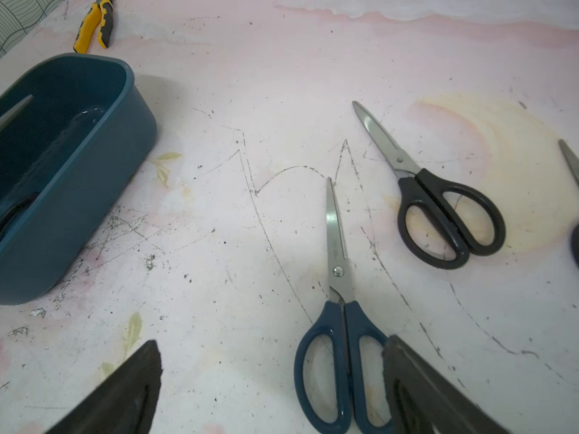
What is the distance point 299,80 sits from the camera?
0.282 meters

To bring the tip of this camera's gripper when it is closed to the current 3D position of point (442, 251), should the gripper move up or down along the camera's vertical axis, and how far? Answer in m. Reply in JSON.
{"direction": "up", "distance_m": 0.025}

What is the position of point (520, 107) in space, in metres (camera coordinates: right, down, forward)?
(0.203, -0.091, 0.232)

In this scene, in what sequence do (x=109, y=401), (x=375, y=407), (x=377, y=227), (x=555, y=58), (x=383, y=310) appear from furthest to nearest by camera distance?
(x=555, y=58) → (x=377, y=227) → (x=383, y=310) → (x=375, y=407) → (x=109, y=401)

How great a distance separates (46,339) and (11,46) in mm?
616

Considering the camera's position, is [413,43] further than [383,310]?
Yes

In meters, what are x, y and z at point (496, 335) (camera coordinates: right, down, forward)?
(0.129, 0.069, 0.166)

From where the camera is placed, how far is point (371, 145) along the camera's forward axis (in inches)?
9.22

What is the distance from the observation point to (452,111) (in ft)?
0.786

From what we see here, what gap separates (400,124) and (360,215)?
3.88 inches

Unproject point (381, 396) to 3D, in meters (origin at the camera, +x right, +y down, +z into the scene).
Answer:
(0.056, 0.104, 0.159)

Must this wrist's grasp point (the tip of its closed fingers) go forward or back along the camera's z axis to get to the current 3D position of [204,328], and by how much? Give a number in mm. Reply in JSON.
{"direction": "forward", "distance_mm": 88}

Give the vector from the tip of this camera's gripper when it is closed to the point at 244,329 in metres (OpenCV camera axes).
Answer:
(-0.026, 0.029, 0.085)

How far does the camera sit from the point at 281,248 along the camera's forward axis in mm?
203

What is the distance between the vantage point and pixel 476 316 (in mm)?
171

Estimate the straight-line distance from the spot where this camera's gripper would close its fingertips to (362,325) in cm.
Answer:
9.3

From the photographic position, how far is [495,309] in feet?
0.562

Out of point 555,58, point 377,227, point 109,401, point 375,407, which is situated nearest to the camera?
point 109,401

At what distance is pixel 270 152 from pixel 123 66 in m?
0.165

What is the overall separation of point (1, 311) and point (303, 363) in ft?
0.920

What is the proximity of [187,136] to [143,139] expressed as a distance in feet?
0.148

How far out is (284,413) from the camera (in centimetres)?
15.9

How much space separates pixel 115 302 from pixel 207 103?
22.3 cm

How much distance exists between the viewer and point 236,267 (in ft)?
0.657

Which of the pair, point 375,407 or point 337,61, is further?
point 337,61

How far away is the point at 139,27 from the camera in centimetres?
38.8
